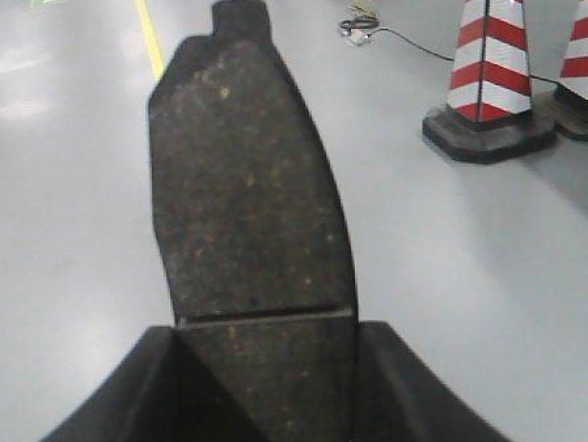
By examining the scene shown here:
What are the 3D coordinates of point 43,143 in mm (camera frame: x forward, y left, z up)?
(2552, 1001, 310)

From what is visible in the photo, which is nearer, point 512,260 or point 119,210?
point 512,260

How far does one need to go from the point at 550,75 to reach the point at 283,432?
262.4 cm

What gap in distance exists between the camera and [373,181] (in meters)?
2.018

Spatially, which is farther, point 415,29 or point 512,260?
point 415,29

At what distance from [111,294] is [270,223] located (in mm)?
1631

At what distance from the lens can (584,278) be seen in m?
1.558

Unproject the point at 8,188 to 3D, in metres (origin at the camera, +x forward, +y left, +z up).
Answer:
(2.280, 1.021, 0.117)

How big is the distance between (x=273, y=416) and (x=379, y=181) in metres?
1.884

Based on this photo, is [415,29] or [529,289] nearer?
[529,289]

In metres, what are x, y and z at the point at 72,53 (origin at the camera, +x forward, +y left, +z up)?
(3.479, 1.210, 0.917)

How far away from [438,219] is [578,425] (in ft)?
2.316

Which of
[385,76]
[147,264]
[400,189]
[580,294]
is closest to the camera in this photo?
[580,294]

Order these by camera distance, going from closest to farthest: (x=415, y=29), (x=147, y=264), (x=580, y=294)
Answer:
(x=580, y=294) < (x=147, y=264) < (x=415, y=29)

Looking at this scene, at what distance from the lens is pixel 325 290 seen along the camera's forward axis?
0.515 feet

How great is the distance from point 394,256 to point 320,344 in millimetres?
1572

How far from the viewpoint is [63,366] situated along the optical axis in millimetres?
1509

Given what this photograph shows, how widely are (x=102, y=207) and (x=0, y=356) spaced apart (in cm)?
63.7

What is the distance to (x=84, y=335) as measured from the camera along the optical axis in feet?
5.218

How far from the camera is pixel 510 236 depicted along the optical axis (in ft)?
5.633

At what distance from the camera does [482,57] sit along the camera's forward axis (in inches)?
76.97

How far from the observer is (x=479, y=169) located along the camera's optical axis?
199.9 centimetres

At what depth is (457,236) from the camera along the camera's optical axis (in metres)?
1.744
